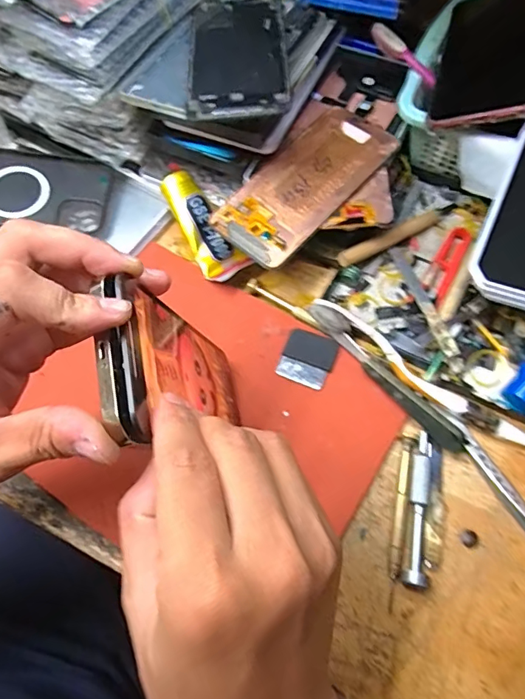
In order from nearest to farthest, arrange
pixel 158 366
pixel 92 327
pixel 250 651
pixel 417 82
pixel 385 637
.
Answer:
pixel 250 651 → pixel 92 327 → pixel 158 366 → pixel 385 637 → pixel 417 82

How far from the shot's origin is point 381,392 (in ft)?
1.129

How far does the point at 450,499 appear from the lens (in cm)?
31.8

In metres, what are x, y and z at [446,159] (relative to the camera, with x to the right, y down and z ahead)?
(0.156, -0.161, 0.403)

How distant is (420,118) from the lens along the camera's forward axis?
364 millimetres

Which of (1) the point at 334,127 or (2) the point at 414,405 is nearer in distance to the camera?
(2) the point at 414,405

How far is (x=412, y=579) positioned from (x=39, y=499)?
9.93 inches

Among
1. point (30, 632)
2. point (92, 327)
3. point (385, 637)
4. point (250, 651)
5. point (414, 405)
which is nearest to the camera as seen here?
point (250, 651)

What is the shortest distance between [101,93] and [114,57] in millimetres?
27

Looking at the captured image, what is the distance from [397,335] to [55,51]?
1.079 ft

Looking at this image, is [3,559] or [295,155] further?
[3,559]

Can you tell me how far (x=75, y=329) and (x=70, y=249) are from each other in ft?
0.139

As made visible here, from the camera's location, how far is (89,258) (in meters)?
0.207

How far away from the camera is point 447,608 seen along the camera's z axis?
11.46 inches

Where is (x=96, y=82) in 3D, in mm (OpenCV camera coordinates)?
(-124, -199, 355)

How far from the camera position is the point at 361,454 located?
330 millimetres

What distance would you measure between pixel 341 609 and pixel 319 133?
35.2cm

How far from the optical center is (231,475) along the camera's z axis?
17.8cm

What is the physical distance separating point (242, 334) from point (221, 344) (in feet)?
0.060

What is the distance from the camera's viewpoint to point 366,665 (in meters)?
0.281

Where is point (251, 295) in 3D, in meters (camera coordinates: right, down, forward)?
(-0.009, -0.044, 0.389)

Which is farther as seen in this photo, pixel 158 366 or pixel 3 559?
pixel 3 559

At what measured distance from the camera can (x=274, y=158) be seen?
1.270 ft
